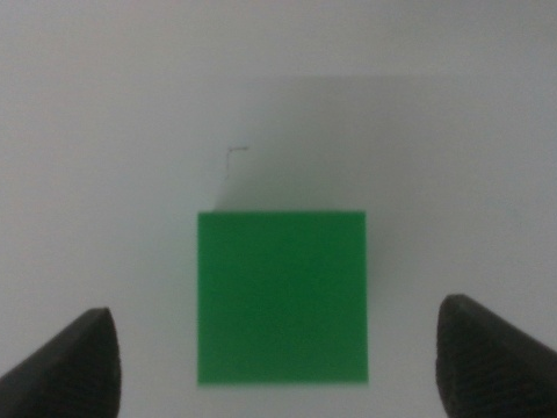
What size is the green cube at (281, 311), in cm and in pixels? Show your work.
True span ≈ 4.7 cm
Endpoints: (280, 213), (282, 382)
Apparent span = √((282 - 280)² + (382 - 213)²) = 169 px
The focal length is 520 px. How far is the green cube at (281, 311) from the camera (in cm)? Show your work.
Depth = focal length · true span / apparent span = 520 · 4.7 / 169 = 14.5 cm
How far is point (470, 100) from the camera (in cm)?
20.1
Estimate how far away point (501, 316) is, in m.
0.199
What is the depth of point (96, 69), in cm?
19.7
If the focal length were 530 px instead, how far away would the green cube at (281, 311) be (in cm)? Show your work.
Depth = focal length · true span / apparent span = 530 · 4.7 / 169 = 14.7 cm
